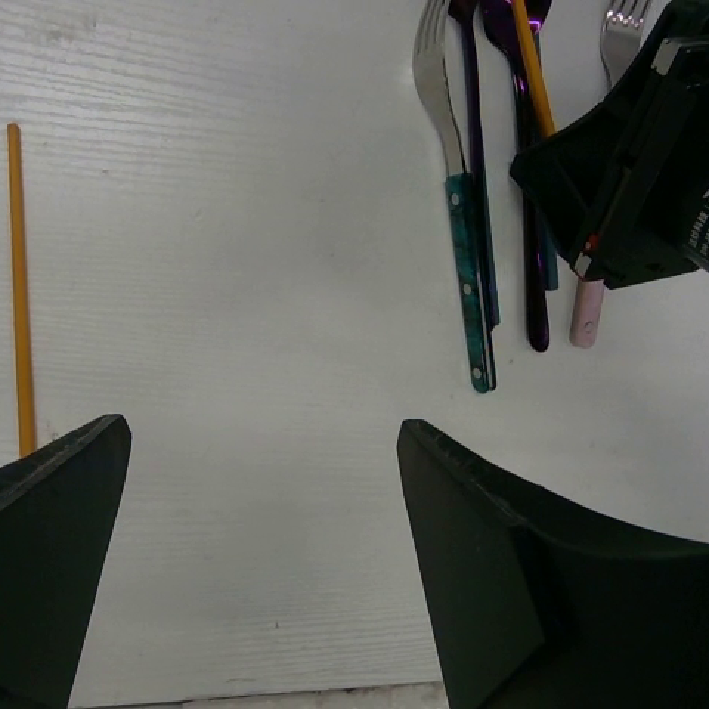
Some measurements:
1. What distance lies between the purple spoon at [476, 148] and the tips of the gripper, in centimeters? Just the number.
21.7
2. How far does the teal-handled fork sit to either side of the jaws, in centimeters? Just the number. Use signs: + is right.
+7.6
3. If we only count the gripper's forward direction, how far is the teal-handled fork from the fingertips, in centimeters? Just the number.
20.9
